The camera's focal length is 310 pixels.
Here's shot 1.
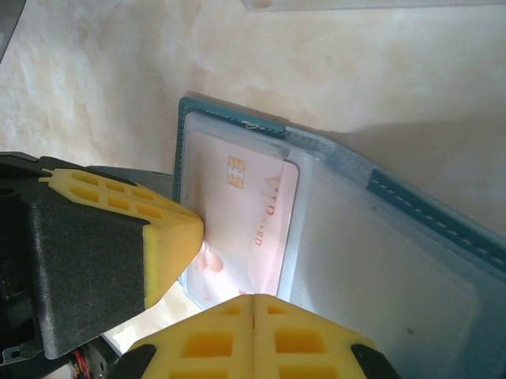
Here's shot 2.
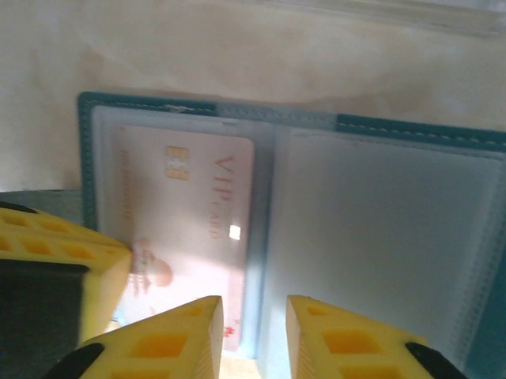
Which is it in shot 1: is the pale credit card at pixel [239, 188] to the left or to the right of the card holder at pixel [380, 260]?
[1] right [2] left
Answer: [2] left
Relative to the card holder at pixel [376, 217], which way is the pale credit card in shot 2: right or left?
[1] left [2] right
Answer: [1] left
